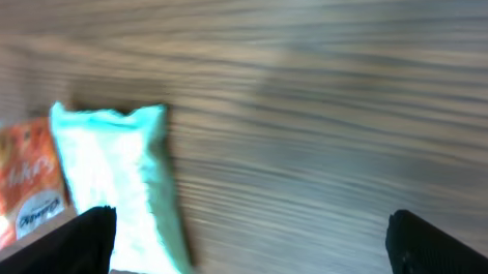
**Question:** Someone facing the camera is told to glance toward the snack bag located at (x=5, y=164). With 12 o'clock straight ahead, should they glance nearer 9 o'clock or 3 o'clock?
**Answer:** 3 o'clock

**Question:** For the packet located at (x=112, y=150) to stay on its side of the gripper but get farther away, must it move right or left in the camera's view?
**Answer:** left

